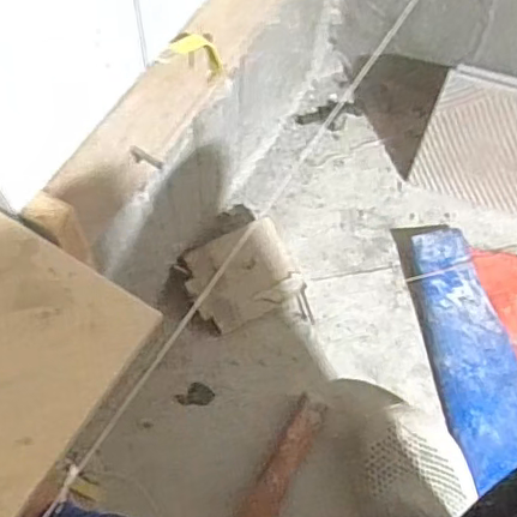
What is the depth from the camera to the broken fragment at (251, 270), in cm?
74.1
